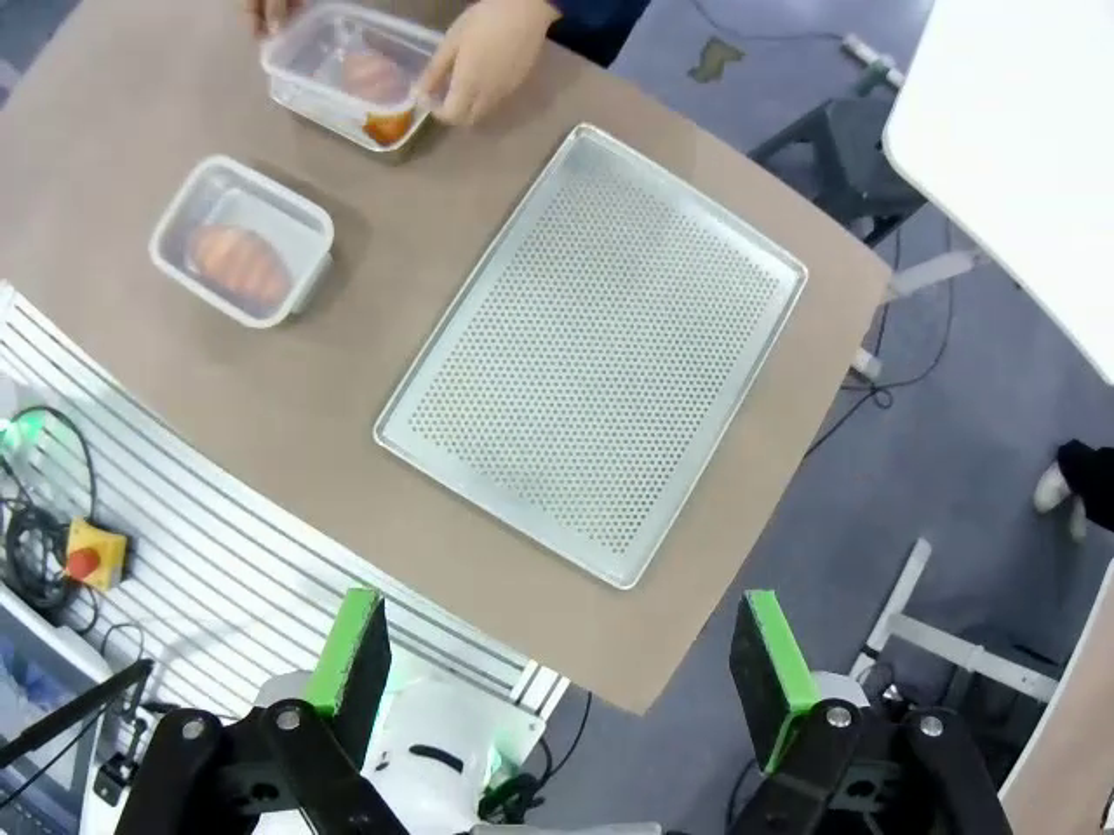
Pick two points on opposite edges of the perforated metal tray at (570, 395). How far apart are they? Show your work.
Actual size: about 30.8 cm
Edge pixels: (470, 274), (722, 432)
Apparent size = sqrt((722 - 470)^2 + (432 - 274)^2) = 297 px
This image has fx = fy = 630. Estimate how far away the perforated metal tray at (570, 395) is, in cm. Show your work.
Distance = focal length * actual size / apparent size = 630 * 30.8 / 297 = 65.3 cm
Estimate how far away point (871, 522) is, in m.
1.58
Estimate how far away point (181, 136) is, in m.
0.60
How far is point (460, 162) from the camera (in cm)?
63.0
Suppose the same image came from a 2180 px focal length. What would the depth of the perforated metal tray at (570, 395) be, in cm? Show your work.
Distance = focal length * actual size / apparent size = 2180 * 30.8 / 297 = 226.1 cm
